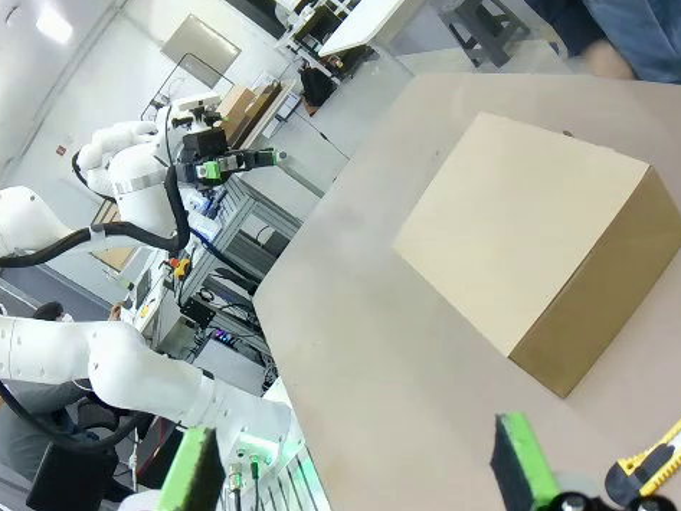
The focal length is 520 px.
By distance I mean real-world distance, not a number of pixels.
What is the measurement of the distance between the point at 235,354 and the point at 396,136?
6.290 ft

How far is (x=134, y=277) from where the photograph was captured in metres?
3.19

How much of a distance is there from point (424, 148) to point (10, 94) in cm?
426.9

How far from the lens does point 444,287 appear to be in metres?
0.45

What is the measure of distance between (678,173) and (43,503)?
2.49m

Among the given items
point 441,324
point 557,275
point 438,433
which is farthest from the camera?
point 441,324

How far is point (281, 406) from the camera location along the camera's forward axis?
3.211 ft

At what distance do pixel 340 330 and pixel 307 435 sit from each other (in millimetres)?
159

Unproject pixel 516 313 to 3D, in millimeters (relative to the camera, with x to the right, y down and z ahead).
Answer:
(131, 42, 371)

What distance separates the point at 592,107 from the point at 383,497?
496 mm

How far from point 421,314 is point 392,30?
130.0 centimetres

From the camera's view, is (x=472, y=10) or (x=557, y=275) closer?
(x=557, y=275)

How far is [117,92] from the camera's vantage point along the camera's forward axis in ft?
17.44

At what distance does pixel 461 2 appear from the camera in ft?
7.82

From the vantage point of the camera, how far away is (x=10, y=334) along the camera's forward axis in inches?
27.67

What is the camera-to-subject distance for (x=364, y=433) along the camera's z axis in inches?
22.21

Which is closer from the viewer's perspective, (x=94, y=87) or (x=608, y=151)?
(x=608, y=151)

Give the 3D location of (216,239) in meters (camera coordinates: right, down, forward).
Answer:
(-0.532, -0.071, 2.193)

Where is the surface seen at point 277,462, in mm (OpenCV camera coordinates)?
(-116, 378, 894)

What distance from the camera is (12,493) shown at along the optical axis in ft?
8.96

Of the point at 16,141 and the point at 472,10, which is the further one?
the point at 16,141

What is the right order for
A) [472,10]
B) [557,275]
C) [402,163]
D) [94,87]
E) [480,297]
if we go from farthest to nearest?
[94,87] > [472,10] > [402,163] > [480,297] > [557,275]

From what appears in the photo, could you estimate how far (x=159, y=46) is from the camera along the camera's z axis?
5280 mm
